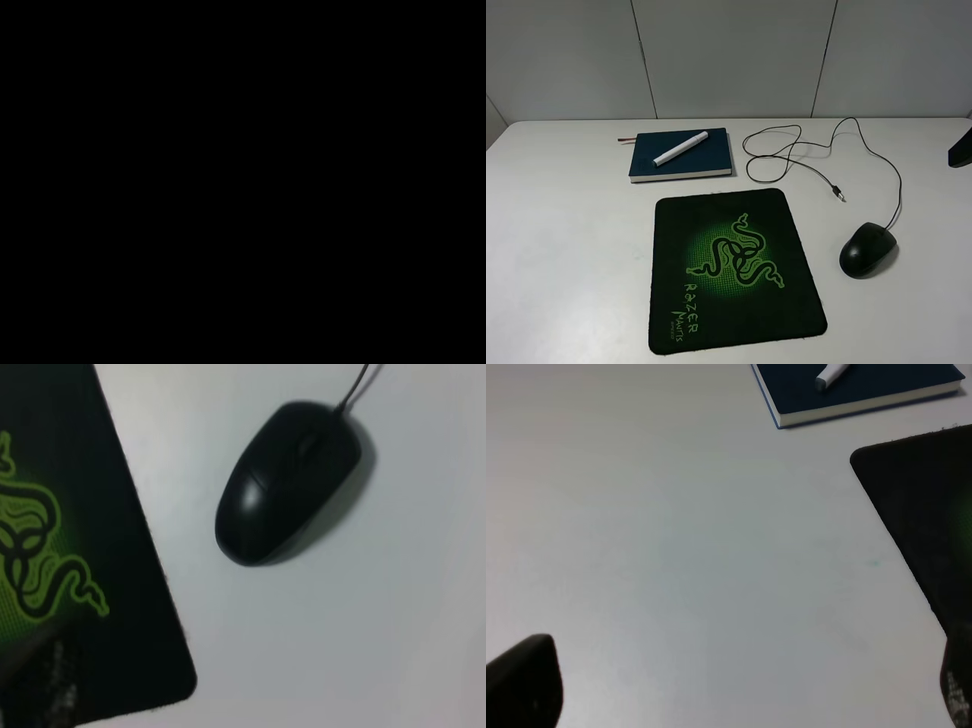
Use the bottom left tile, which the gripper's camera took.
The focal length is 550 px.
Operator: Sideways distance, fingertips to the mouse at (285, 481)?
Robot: Just about 1.3 cm to the right.
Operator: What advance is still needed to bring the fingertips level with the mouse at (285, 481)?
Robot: Approx. 19.6 cm.
